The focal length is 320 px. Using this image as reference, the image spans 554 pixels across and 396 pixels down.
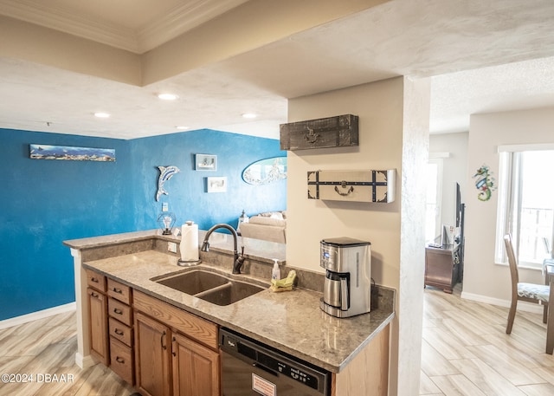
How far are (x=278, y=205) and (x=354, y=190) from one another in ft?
18.0

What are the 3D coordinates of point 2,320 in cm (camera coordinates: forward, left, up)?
(348, 304, -135)

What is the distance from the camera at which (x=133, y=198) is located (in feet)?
14.6

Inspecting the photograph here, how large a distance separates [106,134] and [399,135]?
360cm

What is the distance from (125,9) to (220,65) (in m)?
0.53

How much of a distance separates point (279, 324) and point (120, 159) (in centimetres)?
367

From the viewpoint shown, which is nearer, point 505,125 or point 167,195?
point 505,125

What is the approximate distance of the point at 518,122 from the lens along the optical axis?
3734 millimetres

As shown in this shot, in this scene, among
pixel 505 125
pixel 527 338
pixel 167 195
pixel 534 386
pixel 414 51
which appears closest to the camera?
pixel 414 51

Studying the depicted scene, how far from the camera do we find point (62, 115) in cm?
262

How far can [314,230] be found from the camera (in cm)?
196

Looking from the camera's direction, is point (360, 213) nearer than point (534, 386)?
Yes

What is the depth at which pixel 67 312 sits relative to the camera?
153 inches

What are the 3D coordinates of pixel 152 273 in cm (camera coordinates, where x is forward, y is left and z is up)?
(238, 94, -57)

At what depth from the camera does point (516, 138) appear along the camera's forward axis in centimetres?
376

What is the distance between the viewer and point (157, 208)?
15.7 feet

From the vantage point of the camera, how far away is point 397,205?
162cm

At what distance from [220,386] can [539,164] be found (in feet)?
14.5

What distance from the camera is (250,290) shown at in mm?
2197

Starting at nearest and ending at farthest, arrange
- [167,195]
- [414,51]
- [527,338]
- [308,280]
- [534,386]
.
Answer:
1. [414,51]
2. [308,280]
3. [534,386]
4. [527,338]
5. [167,195]

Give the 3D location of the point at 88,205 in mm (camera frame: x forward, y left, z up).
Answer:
(4023, 2404, -99)

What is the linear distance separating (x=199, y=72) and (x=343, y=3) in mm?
800

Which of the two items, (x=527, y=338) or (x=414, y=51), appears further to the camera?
(x=527, y=338)
